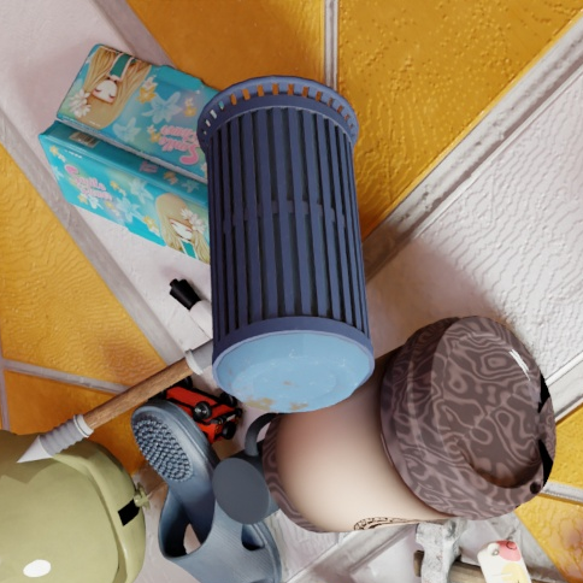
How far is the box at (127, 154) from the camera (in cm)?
107.0
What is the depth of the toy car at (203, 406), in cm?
115.5
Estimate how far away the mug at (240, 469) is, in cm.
111.3
